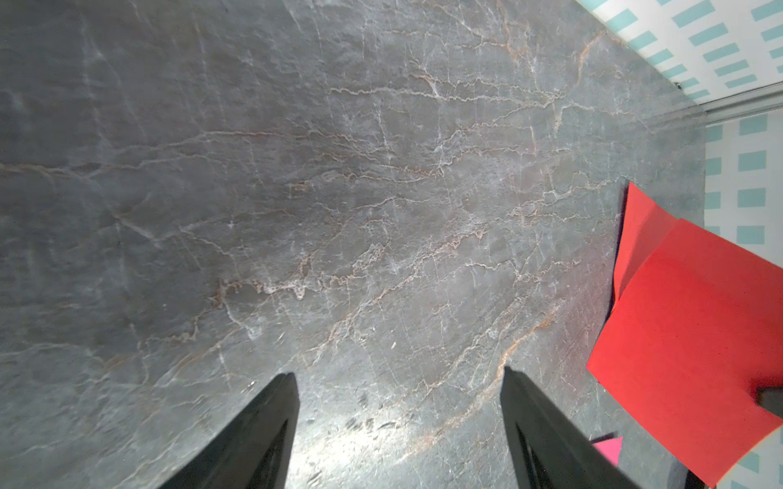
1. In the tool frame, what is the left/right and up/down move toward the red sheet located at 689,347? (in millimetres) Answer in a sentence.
The in-plane displacement from the gripper axis to the red sheet located at 689,347 amounts to 264 mm to the right and 105 mm down.
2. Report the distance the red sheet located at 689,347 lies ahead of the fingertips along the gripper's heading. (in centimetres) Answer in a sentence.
Along where the gripper points, the separation between its tips and the red sheet located at 689,347 is 11.4 cm.
